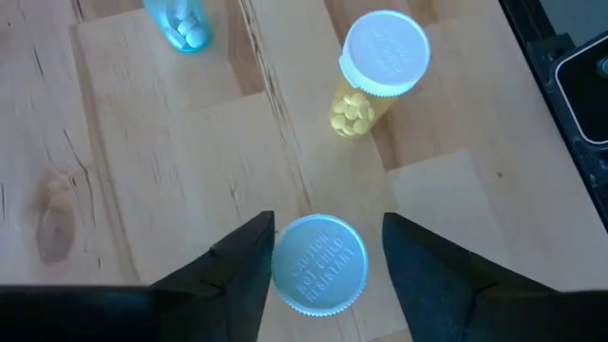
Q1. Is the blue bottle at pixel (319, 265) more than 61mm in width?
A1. no

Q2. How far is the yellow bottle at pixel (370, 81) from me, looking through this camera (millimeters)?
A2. The yellow bottle at pixel (370, 81) sits about 93mm away.

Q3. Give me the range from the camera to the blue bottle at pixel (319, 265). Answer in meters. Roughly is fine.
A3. About 0.08m.

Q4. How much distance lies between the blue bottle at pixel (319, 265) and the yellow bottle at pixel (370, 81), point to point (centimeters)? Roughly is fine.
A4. Straight line: 6cm.

